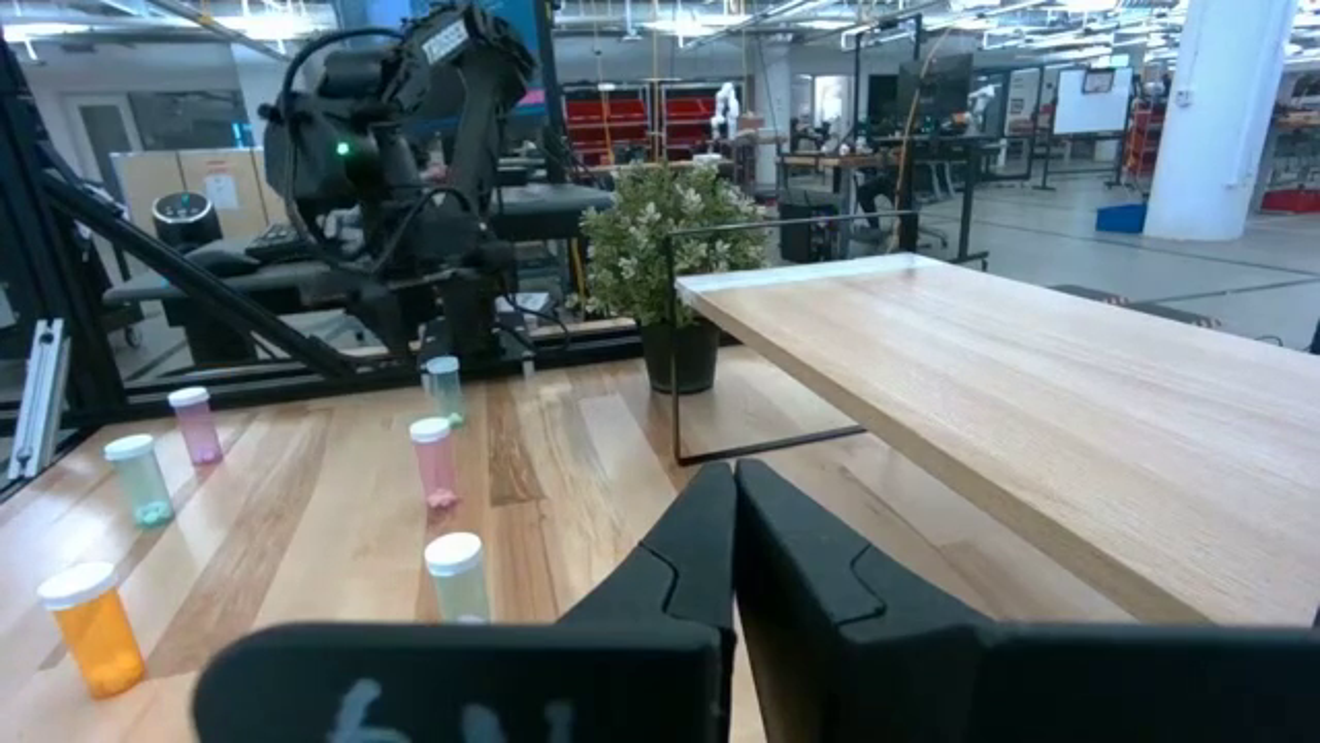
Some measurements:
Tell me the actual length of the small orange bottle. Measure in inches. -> 2.6
